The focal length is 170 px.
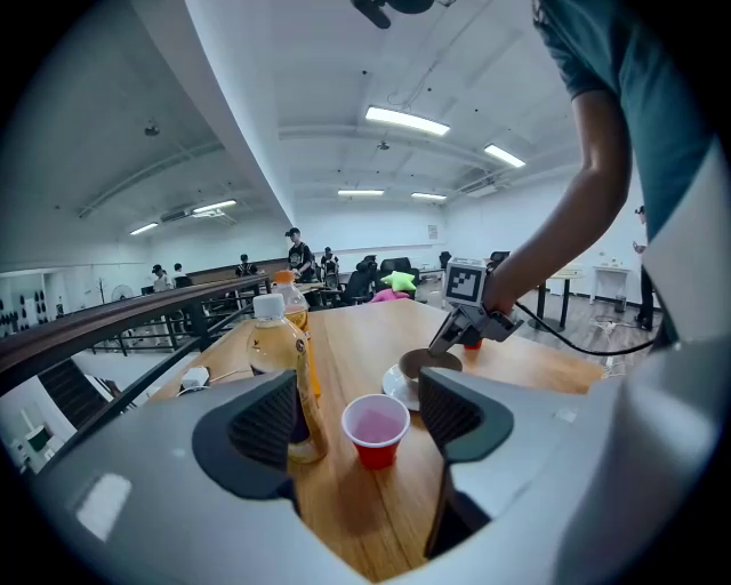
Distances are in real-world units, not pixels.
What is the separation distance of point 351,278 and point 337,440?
7.885ft

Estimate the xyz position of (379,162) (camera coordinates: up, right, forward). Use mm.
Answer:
(3294, 426, 3868)

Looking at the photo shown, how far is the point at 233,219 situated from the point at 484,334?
6447 mm

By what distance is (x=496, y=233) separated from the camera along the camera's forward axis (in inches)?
176.65

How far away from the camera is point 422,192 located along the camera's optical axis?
4983mm

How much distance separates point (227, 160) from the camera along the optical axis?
2502 millimetres

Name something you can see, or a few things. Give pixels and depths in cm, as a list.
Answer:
- pink-lined red cup (376, 426): 19.7 cm

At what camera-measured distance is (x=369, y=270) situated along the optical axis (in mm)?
2307

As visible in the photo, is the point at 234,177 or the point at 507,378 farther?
the point at 234,177

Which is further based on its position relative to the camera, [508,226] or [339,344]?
[508,226]

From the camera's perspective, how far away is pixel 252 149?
3.899 ft

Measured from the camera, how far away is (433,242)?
21.708 feet

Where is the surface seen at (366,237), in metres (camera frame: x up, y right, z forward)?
(1.880, 0.096, 5.993)

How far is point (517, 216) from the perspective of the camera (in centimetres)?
374.0

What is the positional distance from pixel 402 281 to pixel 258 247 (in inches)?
206.33

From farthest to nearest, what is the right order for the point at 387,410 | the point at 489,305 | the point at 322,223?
the point at 322,223 → the point at 489,305 → the point at 387,410

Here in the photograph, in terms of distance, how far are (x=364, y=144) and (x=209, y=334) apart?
4.240 m

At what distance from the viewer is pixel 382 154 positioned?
11.560ft
